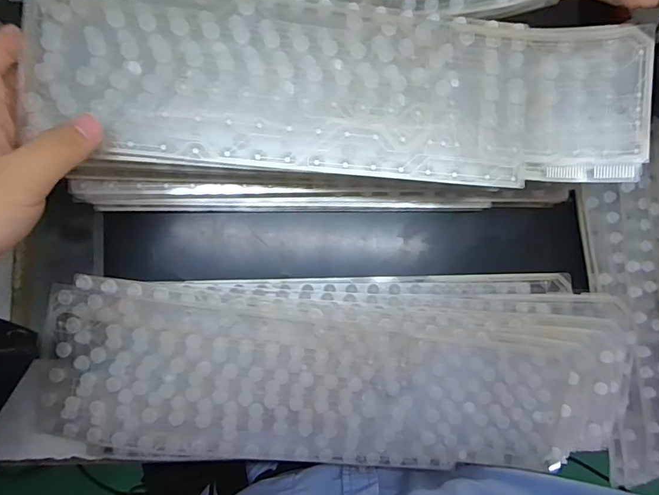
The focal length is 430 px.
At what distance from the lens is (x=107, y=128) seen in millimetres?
277

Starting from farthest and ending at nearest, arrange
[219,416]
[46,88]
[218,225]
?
[218,225] > [219,416] > [46,88]

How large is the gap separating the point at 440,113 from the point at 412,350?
177 mm

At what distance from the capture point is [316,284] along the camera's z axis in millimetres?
371

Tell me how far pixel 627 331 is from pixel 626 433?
0.336 ft

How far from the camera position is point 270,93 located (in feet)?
0.950

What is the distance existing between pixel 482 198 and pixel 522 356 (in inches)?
5.49

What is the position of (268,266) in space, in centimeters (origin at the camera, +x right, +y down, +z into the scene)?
(-5.2, 1.7, 37.4)

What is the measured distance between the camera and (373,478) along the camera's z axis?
13.33 inches

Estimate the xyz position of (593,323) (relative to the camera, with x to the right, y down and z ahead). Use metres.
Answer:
(0.236, 0.068, 0.368)

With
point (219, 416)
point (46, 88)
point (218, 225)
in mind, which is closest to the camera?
point (46, 88)

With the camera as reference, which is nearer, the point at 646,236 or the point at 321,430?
the point at 321,430

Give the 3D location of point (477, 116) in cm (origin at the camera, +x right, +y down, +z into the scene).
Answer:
(10.4, -9.1, 30.1)

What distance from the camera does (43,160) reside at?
23.7 cm

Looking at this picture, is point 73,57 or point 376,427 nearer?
point 73,57

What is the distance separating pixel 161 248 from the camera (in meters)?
0.368

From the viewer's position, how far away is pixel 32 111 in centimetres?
27.9

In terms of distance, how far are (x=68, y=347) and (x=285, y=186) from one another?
200 mm

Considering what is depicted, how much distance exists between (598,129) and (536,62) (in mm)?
64

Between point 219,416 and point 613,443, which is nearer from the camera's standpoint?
point 219,416

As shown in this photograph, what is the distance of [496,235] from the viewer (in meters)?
0.397

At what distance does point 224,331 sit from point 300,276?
85 millimetres

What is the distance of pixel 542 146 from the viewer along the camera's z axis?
0.981ft
